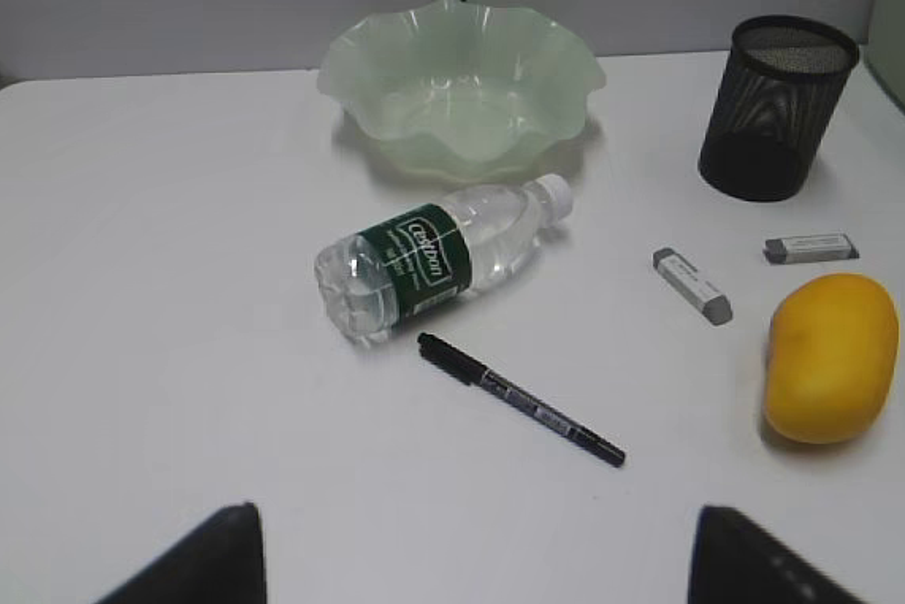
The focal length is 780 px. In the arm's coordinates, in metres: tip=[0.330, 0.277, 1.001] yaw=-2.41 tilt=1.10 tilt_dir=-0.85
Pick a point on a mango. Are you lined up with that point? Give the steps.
Mango: pixel (834, 332)
Where the gripper would land if lowered vertically: below the image
Gap right in the image ≈ 0.198 m
Gap up in the image ≈ 0.227 m
Image right, in the arm's axes = (cos(yaw), sin(yaw)) = (cos(-2.41), sin(-2.41)) = (-0.744, -0.668)
Image up, in the arm's axes = (-sin(yaw), cos(yaw)) = (0.668, -0.744)
Move = gap right × image right + gap up × image up = 0.198 × (-0.744, -0.668) + 0.227 × (0.668, -0.744) = (0.004, -0.301) m
Goal = tip + move = (0.330, 0.277) + (0.004, -0.301) = (0.334, -0.024) m
Distance to move = √(0.004² + (-0.301)²) = 0.301 m
Lined up (within 0.02 m)? 0.301 ≥ 0.02, so no
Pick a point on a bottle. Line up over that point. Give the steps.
Bottle: pixel (404, 265)
Where the gripper would land if lowered vertically: below the image
Gap right in the image ≈ -0.028 m
Gap up in the image ≈ 0.278 m
Image right, in the arm's axes = (cos(yaw), sin(yaw)) = (cos(-2.41), sin(-2.41)) = (-0.744, -0.668)
Image up, in the arm's axes = (-sin(yaw), cos(yaw)) = (0.668, -0.744)
Move = gap right × image right + gap up × image up = -0.028 × (-0.744, -0.668) + 0.278 × (0.668, -0.744) = (0.207, -0.188) m
Goal = tip + move = (0.330, 0.277) + (0.207, -0.188) = (0.537, 0.089) m
Distance to move = √(0.207² + (-0.188)²) = 0.280 m
Lined up to begin with (within 0.02 m)? 0.280 ≥ 0.02, so no
